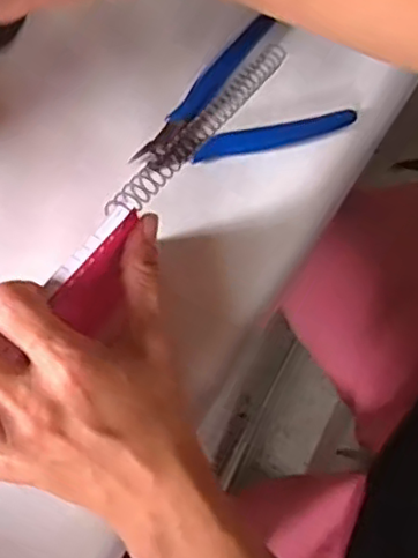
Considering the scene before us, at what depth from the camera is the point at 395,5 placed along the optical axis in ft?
1.140

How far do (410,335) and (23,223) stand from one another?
28.0cm

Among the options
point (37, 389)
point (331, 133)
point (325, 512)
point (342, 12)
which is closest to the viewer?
point (37, 389)

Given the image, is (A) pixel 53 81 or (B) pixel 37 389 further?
(A) pixel 53 81

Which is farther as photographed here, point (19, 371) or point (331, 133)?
point (331, 133)

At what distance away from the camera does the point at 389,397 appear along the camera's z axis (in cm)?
53.6

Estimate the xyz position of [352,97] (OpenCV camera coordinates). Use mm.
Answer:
(81, -103, 415)

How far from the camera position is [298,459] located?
1.167 meters

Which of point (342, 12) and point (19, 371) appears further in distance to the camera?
point (342, 12)

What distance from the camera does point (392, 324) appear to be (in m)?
0.533

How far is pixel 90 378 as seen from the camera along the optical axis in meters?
0.301

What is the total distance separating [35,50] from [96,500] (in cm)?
25.5

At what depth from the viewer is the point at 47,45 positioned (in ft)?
1.393

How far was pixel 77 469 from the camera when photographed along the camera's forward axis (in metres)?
0.312

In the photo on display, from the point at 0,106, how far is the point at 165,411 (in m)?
0.211

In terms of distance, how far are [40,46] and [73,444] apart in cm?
24.0

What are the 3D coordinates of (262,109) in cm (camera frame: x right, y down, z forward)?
(3.1, -9.7, 41.6)

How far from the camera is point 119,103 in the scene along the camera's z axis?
422mm

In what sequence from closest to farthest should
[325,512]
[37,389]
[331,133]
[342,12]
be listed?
[37,389] → [342,12] → [331,133] → [325,512]

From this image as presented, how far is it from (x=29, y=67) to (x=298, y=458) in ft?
2.877

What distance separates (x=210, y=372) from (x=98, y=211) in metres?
0.105

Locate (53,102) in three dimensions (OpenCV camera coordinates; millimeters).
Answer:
(-91, -103, 418)

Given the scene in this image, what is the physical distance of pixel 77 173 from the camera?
407 mm
